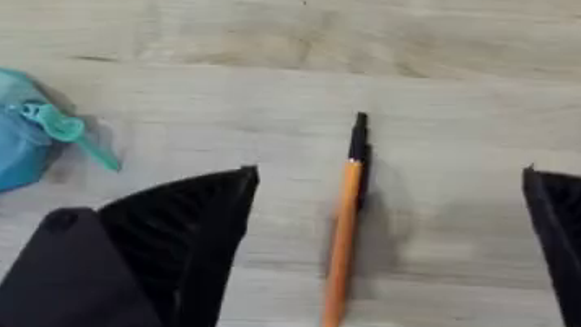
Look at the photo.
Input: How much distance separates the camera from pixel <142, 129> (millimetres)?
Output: Approximately 430 millimeters.
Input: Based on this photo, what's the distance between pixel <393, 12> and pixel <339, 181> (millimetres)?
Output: I get 125 millimeters.
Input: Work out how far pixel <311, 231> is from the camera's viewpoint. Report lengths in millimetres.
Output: It's roughly 399 millimeters from the lens.
